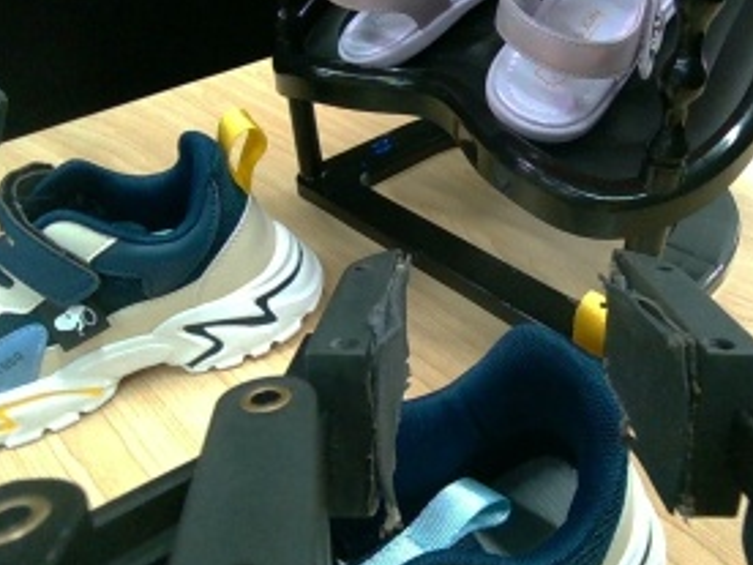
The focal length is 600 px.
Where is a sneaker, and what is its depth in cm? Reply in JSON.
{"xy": [126, 271], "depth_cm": 24.8}
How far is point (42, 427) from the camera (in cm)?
26.2
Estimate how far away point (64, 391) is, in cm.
26.2
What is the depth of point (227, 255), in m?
0.273
